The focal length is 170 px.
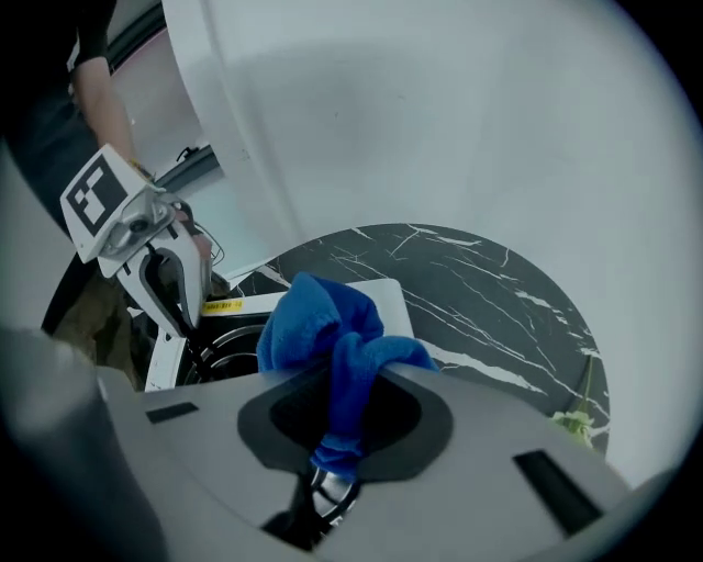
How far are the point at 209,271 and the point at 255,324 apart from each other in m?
0.080

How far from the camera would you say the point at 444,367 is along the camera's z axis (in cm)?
17.4

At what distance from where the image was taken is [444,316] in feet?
0.690

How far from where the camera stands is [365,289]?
15.9 centimetres

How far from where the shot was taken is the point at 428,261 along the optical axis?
0.872 feet

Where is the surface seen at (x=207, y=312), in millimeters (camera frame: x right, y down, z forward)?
(-176, 42, 163)

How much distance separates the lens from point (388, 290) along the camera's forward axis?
15.5 cm

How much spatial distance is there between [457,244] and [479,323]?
0.156 m

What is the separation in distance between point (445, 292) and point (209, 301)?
0.329m

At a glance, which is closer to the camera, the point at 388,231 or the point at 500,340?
the point at 500,340

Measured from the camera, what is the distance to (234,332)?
0.150 metres

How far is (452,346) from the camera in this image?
0.611 ft

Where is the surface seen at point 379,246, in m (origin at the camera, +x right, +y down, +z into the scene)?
(0.051, -0.058, 0.298)

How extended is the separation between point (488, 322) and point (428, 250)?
0.152 m

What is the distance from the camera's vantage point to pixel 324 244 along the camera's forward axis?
0.321 m

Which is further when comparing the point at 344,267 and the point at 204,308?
the point at 344,267

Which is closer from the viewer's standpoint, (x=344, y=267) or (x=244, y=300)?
(x=244, y=300)
